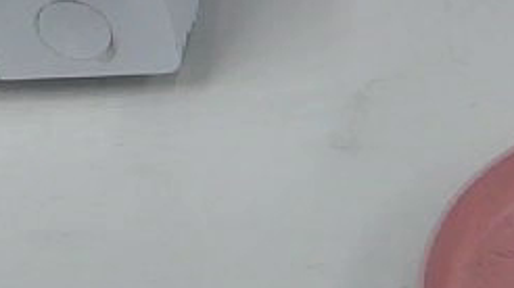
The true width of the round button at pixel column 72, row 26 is 3.5 centimetres.
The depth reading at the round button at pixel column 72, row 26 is 49.7 centimetres.
